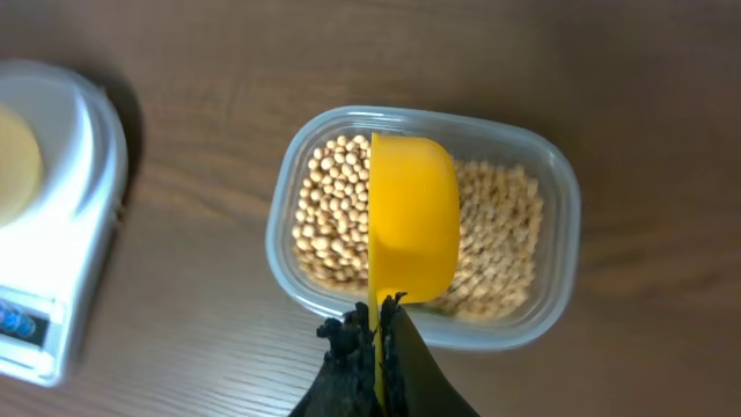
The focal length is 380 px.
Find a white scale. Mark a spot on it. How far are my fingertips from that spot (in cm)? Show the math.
Where the fingertips would meet: at (366, 344), depth ≈ 9.5 cm
White scale: at (54, 238), depth ≈ 26.7 cm
Ahead = object depth - fingertip depth = 26.7 - 9.5 = 17.2 cm
Right of the fingertips ≈ -22.4 cm
Down from the fingertips ≈ -1.2 cm
Distance = √(ahead² + right² + down²) = √(17.2² + (-22.4)² + (-1.2)²) = 28.3 cm
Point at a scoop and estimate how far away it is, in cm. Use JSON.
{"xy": [400, 221], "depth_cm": 11.2}
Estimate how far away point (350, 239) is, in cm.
22.0
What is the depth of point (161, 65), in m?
0.315
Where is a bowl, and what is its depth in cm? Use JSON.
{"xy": [477, 139], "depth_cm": 21.5}
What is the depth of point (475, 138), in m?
0.215
